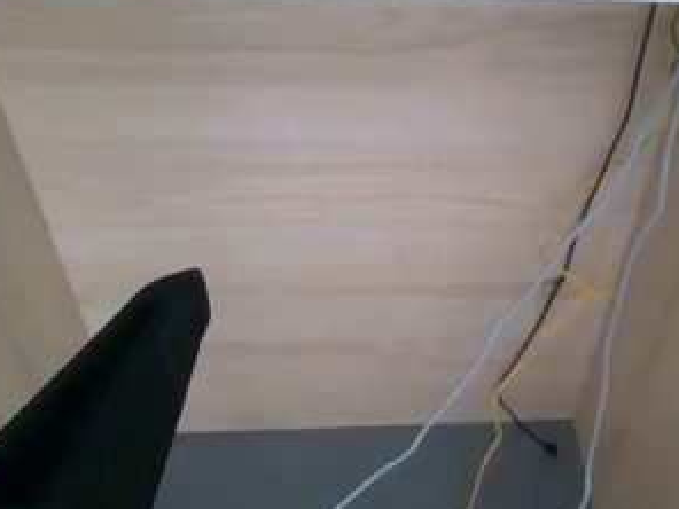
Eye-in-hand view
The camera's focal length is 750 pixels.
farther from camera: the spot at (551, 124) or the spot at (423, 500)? I think the spot at (423, 500).
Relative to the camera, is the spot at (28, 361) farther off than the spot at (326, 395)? no
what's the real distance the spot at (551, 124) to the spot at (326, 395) About 56.8 cm, straight-line.
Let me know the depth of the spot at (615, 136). 90.4 cm, roughly.
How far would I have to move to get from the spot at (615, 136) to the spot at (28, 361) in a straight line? Around 73.8 cm.
